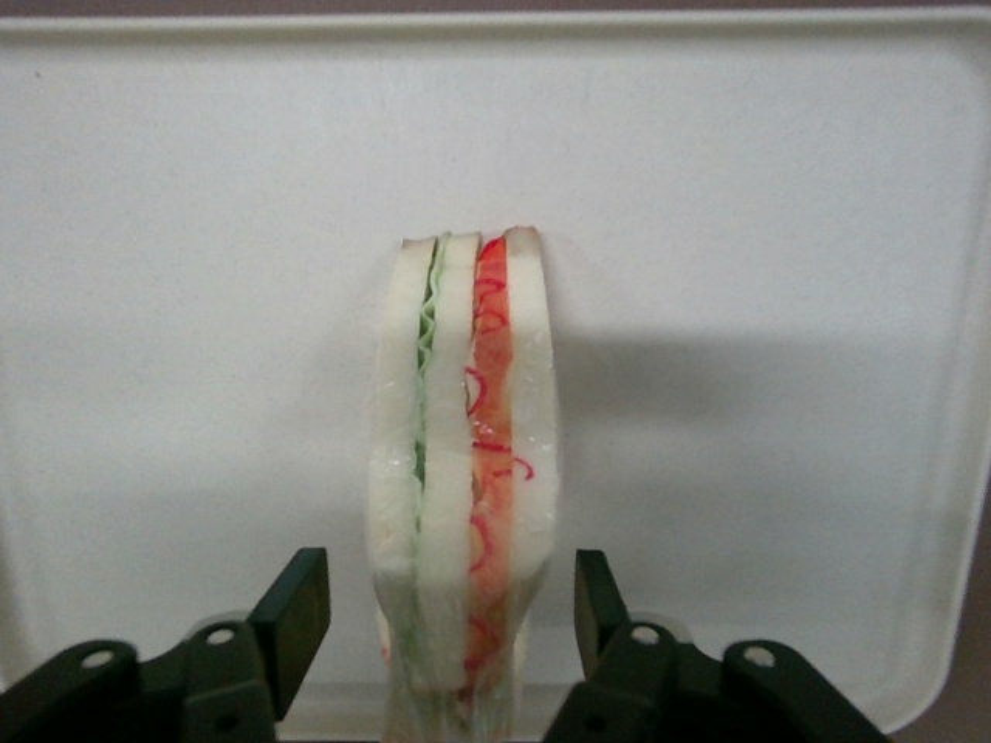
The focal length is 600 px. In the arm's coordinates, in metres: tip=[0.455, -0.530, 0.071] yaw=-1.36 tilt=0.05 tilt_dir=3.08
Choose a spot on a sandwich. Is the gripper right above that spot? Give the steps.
Sandwich: at (466, 466)
Going straight down, the gripper lands at: (455, 571)
Gap right in the image ≈ 0.004 m
Gap up in the image ≈ 0.035 m
Image right, in the arm's axes = (cos(yaw), sin(yaw)) = (cos(-1.36), sin(-1.36)) = (0.209, -0.978)
Image up, in the arm's axes = (-sin(yaw), cos(yaw)) = (0.978, 0.209)
Move = gap right × image right + gap up × image up = 0.004 × (0.209, -0.978) + 0.035 × (0.978, 0.209) = (0.035, 0.003) m
Goal = tip + move = (0.455, -0.530) + (0.035, 0.003) = (0.490, -0.527) m
Distance to move = √(0.035² + 0.003²) = 0.035 m
Lined up (within 0.02 m)? 0.035 ≥ 0.02, so no
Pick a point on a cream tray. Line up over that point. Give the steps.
Cream tray: at (774, 232)
Going straight down, the gripper lands at: (455, 571)
Gap right in the image ≈ 0.106 m
Gap up in the image ≈ 0.090 m
Image right, in the arm's axes = (cos(yaw), sin(yaw)) = (cos(-1.36), sin(-1.36)) = (0.209, -0.978)
Image up, in the arm's axes = (-sin(yaw), cos(yaw)) = (0.978, 0.209)
Move = gap right × image right + gap up × image up = 0.106 × (0.209, -0.978) + 0.090 × (0.978, 0.209) = (0.110, -0.085) m
Goal = tip + move = (0.455, -0.530) + (0.110, -0.085) = (0.565, -0.615) m
Distance to move = √(0.110² + (-0.085)²) = 0.139 m
Lined up already (within 0.02 m)? 0.139 ≥ 0.02, so no
